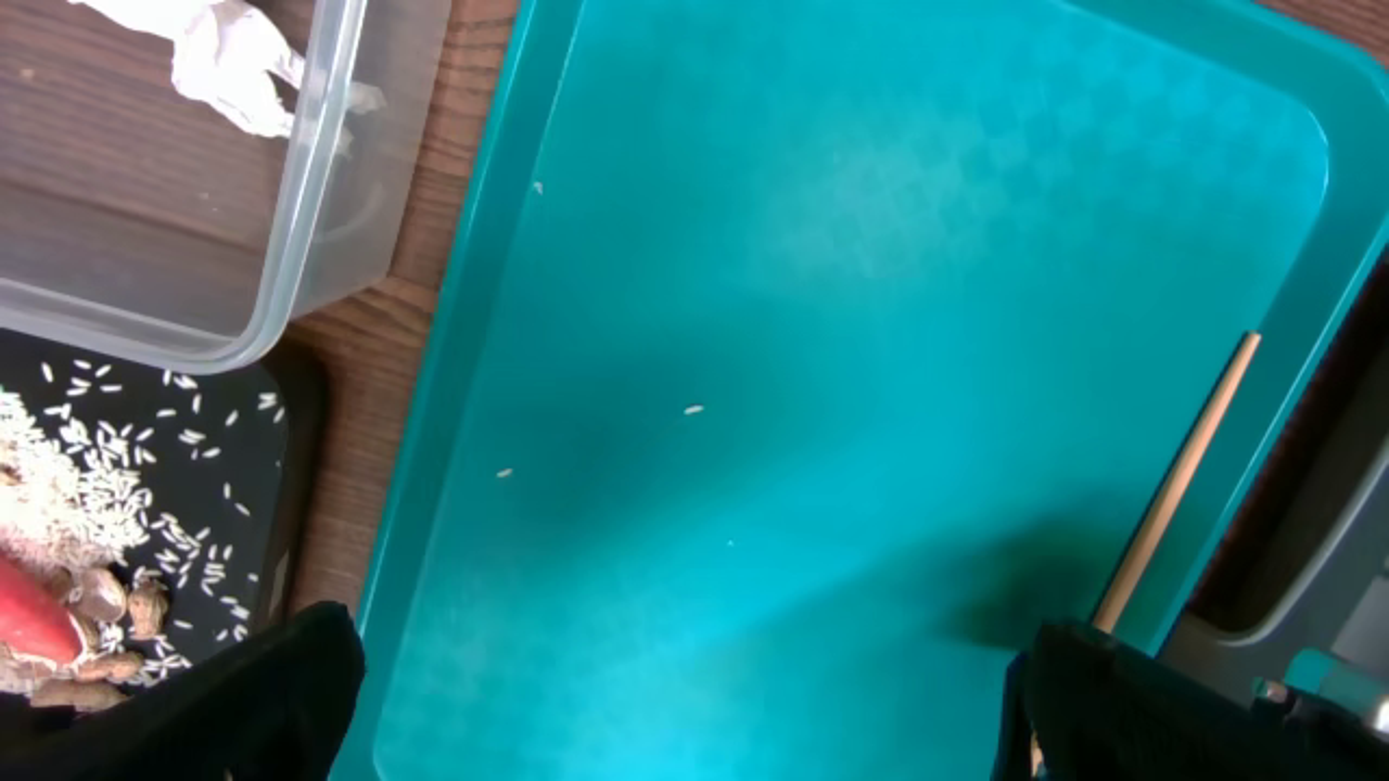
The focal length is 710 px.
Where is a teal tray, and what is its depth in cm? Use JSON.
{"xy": [884, 239], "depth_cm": 25.2}
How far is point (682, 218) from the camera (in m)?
0.247
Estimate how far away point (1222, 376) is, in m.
0.266
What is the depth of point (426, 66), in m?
0.229
